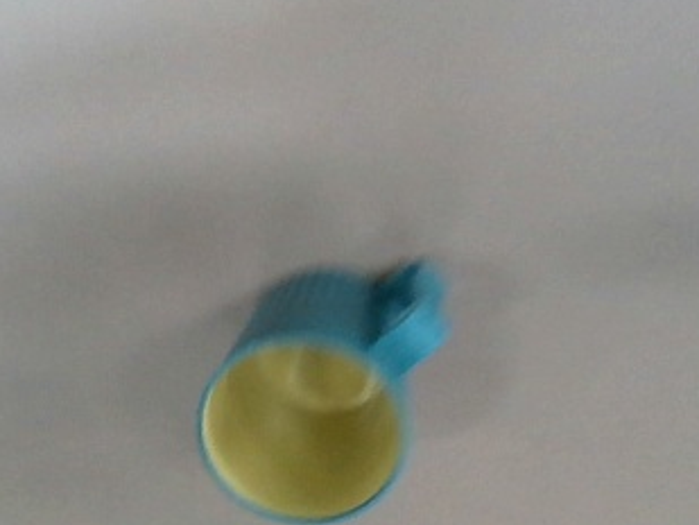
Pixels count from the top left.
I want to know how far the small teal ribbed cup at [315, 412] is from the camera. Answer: 15.9 inches
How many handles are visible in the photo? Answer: One handle.
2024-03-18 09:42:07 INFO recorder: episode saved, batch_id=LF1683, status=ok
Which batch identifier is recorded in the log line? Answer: The batch identifier recorded in the log line is LF1683.
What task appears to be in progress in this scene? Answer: No definite task can be determined, although the camera may be approaching the mug in order to pick it up.
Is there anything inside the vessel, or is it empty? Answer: The vessel appears to be empty.
